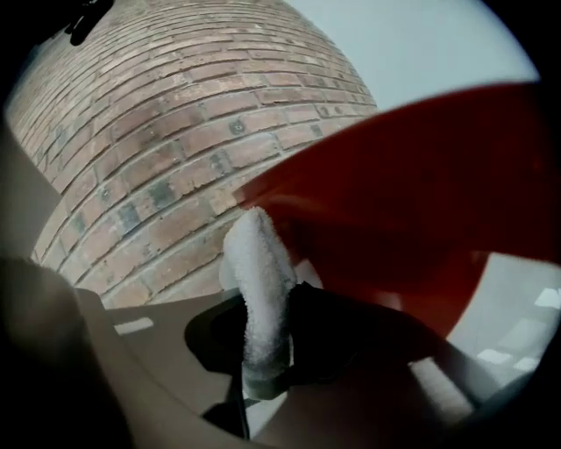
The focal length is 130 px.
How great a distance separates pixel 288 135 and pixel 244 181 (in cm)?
15.6

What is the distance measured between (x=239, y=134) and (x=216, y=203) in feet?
0.48

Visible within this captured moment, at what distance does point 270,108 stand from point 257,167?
158 mm

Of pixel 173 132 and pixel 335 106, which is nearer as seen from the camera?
pixel 173 132

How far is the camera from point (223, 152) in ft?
0.73

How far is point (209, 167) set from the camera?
8.46 inches

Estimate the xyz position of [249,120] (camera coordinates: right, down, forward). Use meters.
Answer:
(-0.062, -0.211, 0.237)

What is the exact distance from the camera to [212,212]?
0.730 ft

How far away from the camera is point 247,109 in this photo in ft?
0.76

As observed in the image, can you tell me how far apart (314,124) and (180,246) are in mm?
423

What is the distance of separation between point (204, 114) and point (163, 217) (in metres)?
0.21

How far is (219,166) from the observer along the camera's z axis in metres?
0.22

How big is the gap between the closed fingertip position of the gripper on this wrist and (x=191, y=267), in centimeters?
18.7

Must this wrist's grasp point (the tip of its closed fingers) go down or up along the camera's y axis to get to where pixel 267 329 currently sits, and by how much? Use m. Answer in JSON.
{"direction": "down", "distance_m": 0.018}

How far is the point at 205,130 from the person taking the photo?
8.05 inches

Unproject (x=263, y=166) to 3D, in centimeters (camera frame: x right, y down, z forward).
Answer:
(-3.1, -11.1, 25.7)

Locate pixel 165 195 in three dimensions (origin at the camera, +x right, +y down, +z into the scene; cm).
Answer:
(-19.7, -4.4, 18.6)

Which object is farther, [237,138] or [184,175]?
[237,138]

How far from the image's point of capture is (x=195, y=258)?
0.21 m

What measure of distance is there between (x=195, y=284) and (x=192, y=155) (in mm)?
239

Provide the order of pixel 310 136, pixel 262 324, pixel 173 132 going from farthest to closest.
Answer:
pixel 310 136
pixel 173 132
pixel 262 324

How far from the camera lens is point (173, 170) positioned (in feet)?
0.62

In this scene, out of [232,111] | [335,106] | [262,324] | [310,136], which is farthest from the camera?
[335,106]

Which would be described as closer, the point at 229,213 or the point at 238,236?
the point at 238,236

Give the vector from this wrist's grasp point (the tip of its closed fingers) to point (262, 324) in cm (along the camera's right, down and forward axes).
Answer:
(-0.4, 1.5, -3.4)

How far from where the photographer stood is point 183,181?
19.8cm

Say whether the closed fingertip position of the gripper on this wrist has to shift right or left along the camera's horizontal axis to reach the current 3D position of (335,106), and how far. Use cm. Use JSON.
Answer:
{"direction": "right", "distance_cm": 19.5}
